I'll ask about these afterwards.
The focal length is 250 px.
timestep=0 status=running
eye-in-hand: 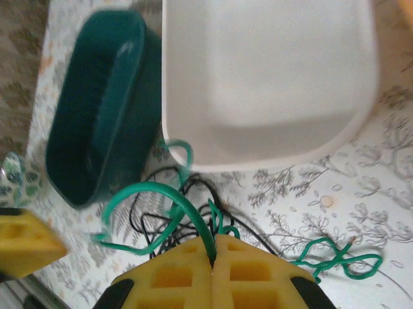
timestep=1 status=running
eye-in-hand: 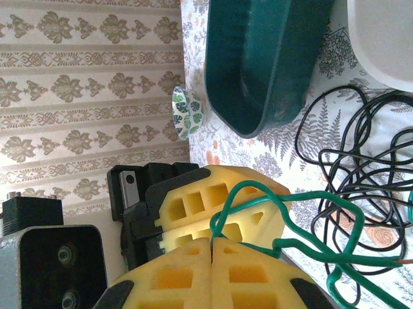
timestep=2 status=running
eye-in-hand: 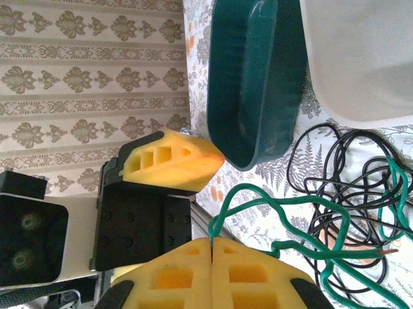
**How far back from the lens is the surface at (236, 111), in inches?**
Roughly 17.6 inches from the viewpoint.

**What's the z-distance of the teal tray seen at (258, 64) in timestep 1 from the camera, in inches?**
14.2 inches or so.

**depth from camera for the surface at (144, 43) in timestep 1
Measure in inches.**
The camera is 26.6 inches from the surface at (144, 43) in timestep 1.

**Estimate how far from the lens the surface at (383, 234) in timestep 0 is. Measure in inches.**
6.9 inches, roughly.

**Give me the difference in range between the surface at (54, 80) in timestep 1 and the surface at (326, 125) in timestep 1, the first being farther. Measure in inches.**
Depth difference is 13.6 inches.

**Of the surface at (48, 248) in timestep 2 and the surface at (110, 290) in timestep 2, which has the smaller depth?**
The surface at (110, 290) in timestep 2, it seems.

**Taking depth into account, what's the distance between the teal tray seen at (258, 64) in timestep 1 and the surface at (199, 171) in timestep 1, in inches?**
It's about 11.1 inches.

